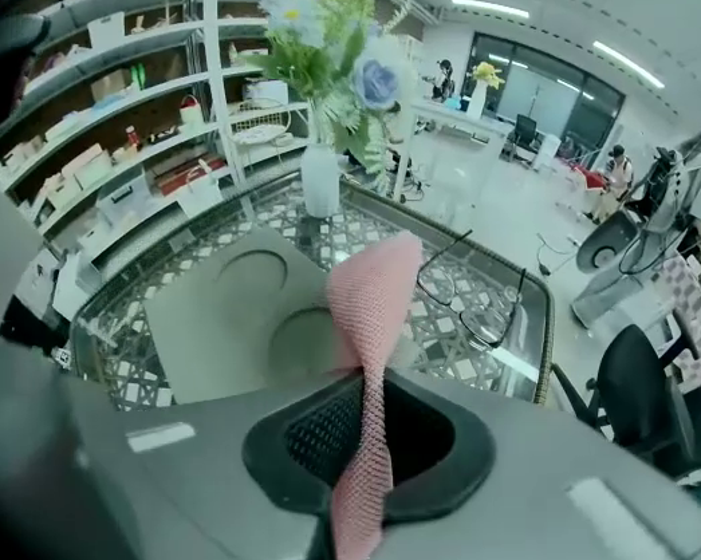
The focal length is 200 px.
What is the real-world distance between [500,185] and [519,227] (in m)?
1.01

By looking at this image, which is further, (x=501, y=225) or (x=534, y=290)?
(x=501, y=225)

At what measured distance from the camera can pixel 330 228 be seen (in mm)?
350

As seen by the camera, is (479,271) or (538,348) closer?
(538,348)

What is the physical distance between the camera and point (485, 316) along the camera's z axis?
9.45 inches

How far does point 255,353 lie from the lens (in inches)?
6.34

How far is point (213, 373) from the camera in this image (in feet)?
0.49

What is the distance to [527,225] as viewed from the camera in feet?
5.08

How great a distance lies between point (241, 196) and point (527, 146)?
4.94 meters

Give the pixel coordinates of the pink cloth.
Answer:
(377, 300)

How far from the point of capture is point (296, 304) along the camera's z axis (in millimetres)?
187

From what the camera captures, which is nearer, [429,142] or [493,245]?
[429,142]

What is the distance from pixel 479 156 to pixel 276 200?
1.21m

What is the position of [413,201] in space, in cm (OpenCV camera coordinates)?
(54.5, -68.7, 163.0)

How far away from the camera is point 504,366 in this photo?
0.656ft

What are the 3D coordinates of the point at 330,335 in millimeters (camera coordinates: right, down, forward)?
(-17, 47, 169)

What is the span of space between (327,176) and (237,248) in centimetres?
17.4

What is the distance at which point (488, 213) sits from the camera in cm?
163.0
